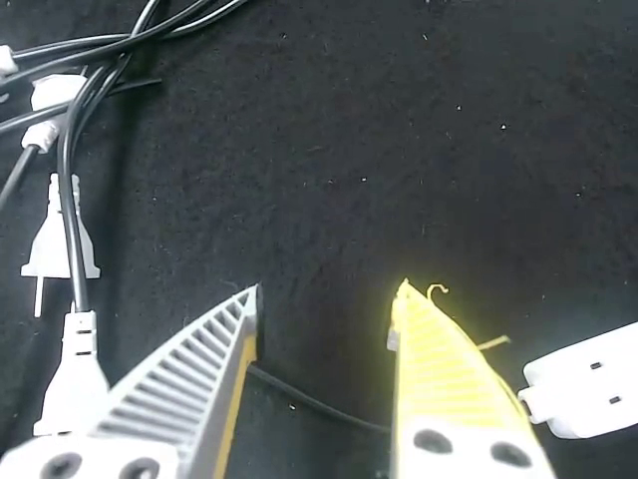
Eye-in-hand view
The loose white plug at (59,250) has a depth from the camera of 160 millimeters.
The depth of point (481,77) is 226 millimeters.
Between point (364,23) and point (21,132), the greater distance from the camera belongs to point (364,23).
